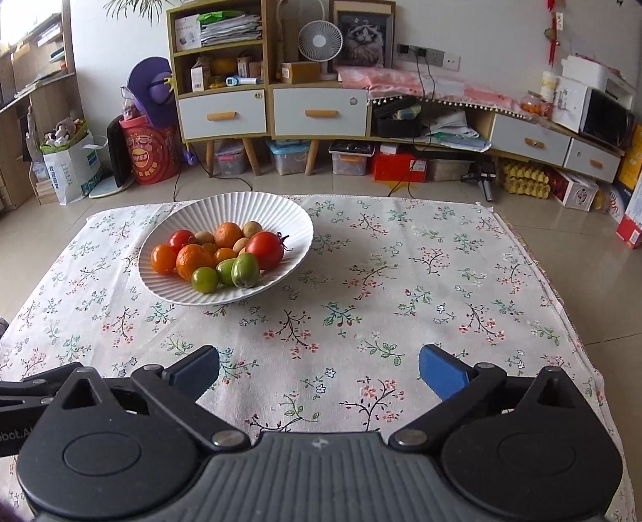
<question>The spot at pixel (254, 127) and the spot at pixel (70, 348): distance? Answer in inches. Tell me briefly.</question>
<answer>Approximately 42.5 inches.</answer>
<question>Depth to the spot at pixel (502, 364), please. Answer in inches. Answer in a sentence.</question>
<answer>I'd say 10.1 inches.</answer>
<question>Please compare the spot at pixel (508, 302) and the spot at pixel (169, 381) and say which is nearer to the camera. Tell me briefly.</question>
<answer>The spot at pixel (169, 381), it seems.</answer>
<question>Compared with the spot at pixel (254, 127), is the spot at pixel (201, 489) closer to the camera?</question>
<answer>yes</answer>
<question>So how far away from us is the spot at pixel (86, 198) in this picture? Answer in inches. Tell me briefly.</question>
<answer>49.6 inches, roughly.</answer>
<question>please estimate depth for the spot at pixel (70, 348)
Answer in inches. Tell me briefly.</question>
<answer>Close to 10.3 inches.</answer>
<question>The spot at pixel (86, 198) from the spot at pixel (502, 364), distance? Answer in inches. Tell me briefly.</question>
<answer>Somewhere around 70.2 inches.</answer>
